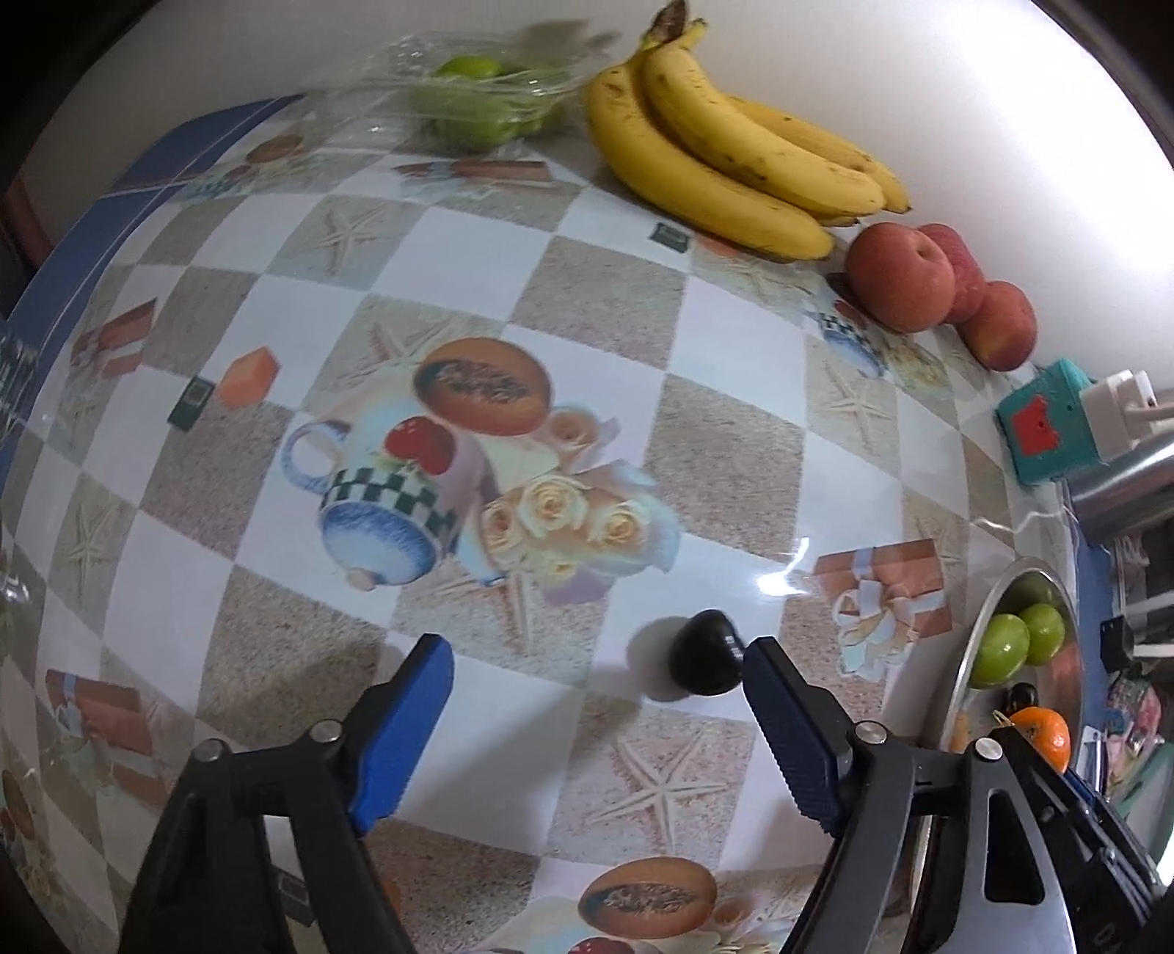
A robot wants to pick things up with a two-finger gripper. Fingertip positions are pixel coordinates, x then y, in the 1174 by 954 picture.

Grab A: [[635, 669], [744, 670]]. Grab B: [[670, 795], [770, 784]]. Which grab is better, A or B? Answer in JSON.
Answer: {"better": "A", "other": "misses"}

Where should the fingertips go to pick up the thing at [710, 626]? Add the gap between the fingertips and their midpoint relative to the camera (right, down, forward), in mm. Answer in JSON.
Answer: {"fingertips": [[635, 653], [744, 651]], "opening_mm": 39, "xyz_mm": [32, 45, 141]}

